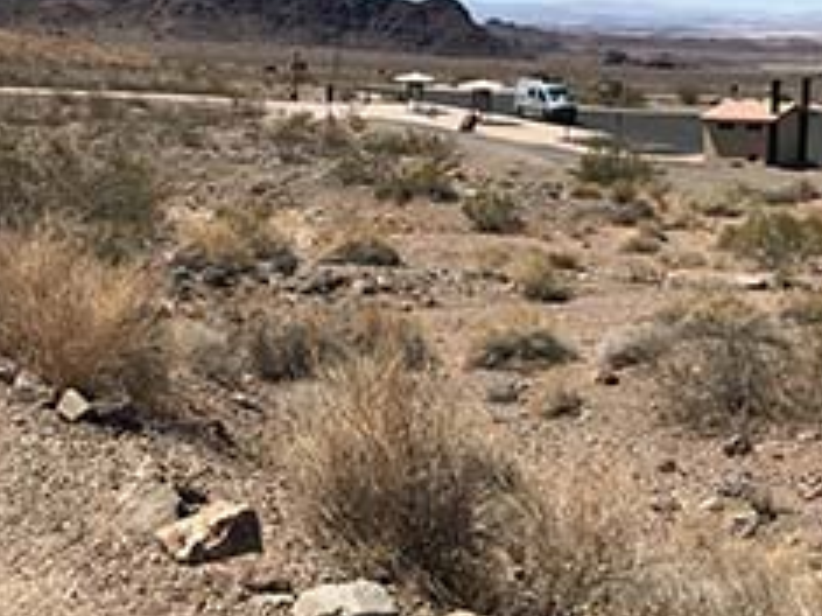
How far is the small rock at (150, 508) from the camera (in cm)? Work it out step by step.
Opposite edges: (119, 509), (181, 509)
True span ≈ 32.9 cm
Span in the image = 181 - 119 = 62 px
Focal length ≈ 1470 px
Distance = focal length · true span / span in the image = 1470 · 32.9 / 62 = 780.0 cm
